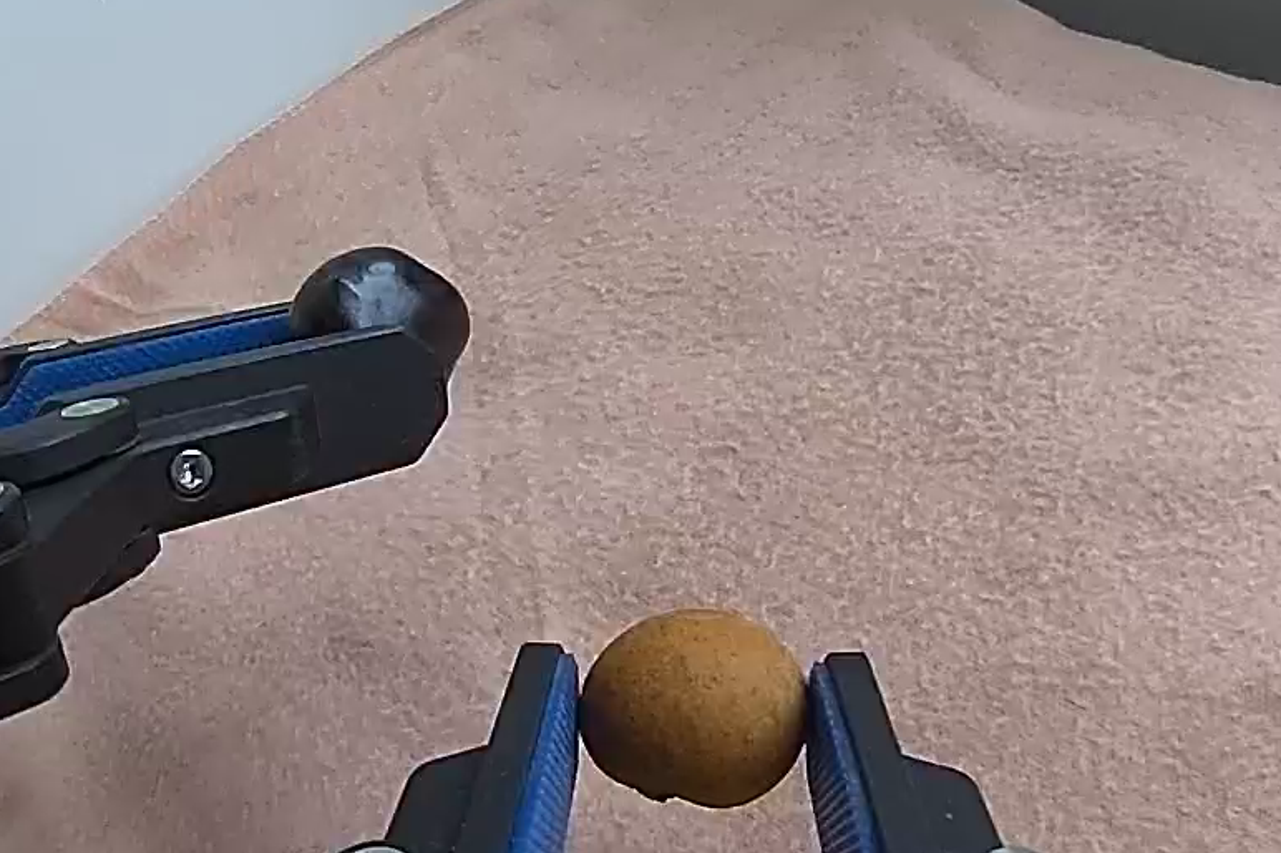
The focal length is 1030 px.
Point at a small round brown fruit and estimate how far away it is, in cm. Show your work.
Pixel: (696, 694)
Edge pixels: (678, 797), (708, 610)
Size in pixels = √((708 - 678)² + (797 - 610)²) = 189 px
Real size ≈ 2.2 cm
Distance = focal length · real size / size in pixels = 1030 · 2.2 / 189 = 12.0 cm
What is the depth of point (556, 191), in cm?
25.8
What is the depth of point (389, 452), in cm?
12.8
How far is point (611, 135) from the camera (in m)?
0.27
